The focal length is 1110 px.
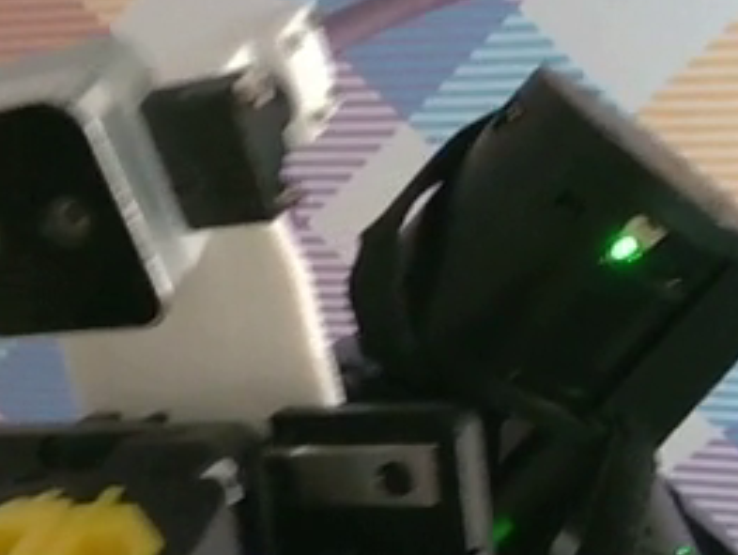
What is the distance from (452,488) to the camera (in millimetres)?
176

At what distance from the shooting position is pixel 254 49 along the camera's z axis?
174 mm

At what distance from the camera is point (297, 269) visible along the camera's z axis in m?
0.18

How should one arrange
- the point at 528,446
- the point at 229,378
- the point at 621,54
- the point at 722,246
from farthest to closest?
the point at 621,54 > the point at 528,446 > the point at 722,246 > the point at 229,378

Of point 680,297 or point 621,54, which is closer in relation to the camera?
point 680,297

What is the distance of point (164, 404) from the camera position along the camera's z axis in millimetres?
199

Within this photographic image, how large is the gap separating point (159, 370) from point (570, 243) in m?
0.09

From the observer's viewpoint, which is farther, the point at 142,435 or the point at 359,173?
the point at 359,173

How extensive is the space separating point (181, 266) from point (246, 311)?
0.02m

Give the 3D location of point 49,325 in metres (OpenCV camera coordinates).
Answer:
(-0.054, 0.008, 0.180)

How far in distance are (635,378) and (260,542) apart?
0.343ft

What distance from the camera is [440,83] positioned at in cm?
67.0

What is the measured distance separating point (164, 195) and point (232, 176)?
0.037 feet

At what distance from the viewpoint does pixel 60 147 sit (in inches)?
6.26

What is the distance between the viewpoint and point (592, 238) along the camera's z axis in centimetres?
22.6

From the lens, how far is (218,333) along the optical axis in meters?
0.19

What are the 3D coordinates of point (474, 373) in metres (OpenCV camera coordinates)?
(0.021, 0.020, 0.237)

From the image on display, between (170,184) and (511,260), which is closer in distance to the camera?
(170,184)

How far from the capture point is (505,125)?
0.780 ft

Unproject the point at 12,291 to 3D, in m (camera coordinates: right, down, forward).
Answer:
(-0.059, 0.002, 0.177)

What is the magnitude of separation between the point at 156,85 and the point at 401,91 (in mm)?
515

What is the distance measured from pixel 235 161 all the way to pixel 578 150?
84 mm

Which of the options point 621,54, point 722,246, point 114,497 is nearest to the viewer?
point 114,497
